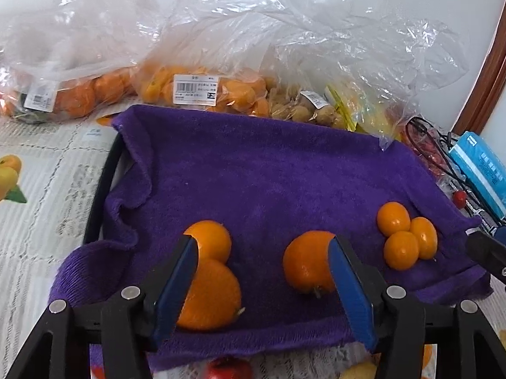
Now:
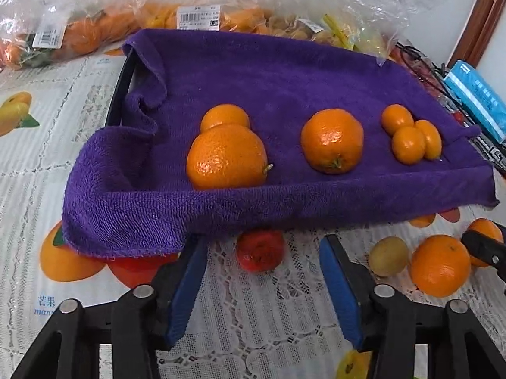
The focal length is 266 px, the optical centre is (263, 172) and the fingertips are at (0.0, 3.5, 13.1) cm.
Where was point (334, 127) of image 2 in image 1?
[315, 259]
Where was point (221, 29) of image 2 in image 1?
[218, 104]
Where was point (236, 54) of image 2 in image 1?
[230, 138]
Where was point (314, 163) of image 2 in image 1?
[295, 287]
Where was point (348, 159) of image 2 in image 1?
[328, 288]
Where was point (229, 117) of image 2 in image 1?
[208, 243]
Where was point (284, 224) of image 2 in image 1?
[256, 354]
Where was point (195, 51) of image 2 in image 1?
[187, 134]
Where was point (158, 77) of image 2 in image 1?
[144, 170]
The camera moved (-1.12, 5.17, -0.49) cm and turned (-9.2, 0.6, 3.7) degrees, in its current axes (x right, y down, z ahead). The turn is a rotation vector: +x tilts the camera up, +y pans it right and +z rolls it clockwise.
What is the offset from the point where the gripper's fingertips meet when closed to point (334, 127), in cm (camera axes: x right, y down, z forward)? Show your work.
In image 1: (315, 259)
Lens distortion: small
With the camera's turn undone = (315, 259) rotated by (9.2, -0.6, -3.7) degrees = (314, 210)
Disparity in y = 210 - 127 = 83 px
Pixels from centre = 210 - 172 = 38 px
Depth = (focal length × move down - pixels from centre × move ahead) / disparity = (266 × 5.17 - 38 × (-0.49)) / 83 = (1375.22 - (-18.62)) / 83 = 1393.84 / 83 = 16.8 cm
Right of the camera ≈ 4.7 cm
Down from the camera ≈ -2.9 cm
Offset = (right, down, depth) - fingertips = (4.7, -2.9, 16.8) - (0.0, 3.5, 13.1) = (4.7, -6.4, 3.7) cm
Is that point where the fingertips would close? no
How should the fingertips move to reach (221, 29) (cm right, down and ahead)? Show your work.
In image 1: (218, 104)
Lens distortion: too large to triangulate
Depth by eye ≈ 28.9 cm
Right of the camera ≈ -5.1 cm
Down from the camera ≈ -17.6 cm
Offset = (right, down, depth) - fingertips = (-5.1, -17.6, 28.9) - (0.0, 3.5, 13.1) = (-5.1, -21.1, 15.8) cm
Is that point where the fingertips would close? no
